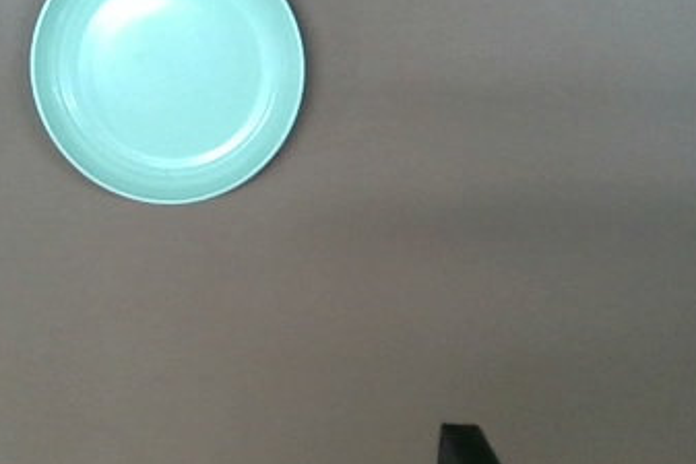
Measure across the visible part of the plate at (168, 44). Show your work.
True span ~ 19.9 cm
Edges: (29, 67), (304, 67)
Span in the image = 304 - 29 = 275 px
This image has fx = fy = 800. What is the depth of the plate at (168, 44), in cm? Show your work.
Depth = focal length * true span / span in the image = 800 * 19.9 / 275 = 57.9 cm
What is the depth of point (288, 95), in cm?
59.1
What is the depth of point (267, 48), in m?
0.595
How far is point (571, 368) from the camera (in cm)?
66.1
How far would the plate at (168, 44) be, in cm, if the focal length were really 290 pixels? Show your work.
Depth = focal length * true span / span in the image = 290 * 19.9 / 275 = 21.0 cm
